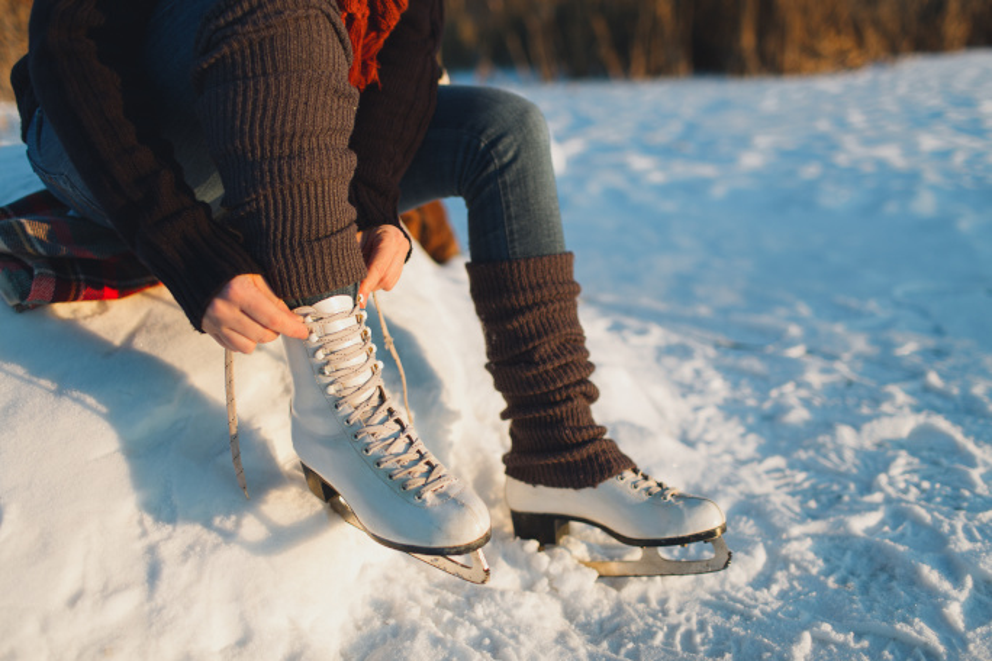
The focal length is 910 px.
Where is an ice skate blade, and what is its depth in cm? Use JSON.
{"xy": [432, 560], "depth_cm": 97.7}
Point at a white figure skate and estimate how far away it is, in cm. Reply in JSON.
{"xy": [374, 450], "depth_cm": 96.5}
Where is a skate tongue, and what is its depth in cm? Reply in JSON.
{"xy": [341, 325], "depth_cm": 94.3}
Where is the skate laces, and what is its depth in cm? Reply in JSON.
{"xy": [372, 402], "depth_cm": 98.8}
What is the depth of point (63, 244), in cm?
106.0
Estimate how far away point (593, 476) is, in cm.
105.2
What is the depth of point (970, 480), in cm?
121.9
